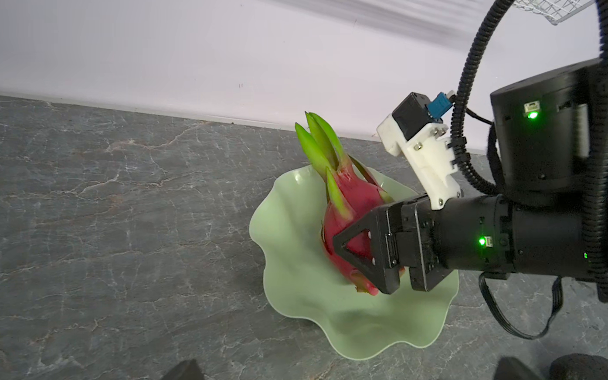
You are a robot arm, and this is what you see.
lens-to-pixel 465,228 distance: 20.0 centimeters.
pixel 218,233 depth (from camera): 35.7 centimeters.
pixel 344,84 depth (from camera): 50.7 centimeters.
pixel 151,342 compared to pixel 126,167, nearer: Pixel 151,342.
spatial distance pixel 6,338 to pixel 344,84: 48.3 centimeters.
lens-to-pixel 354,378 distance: 27.6 centimeters.
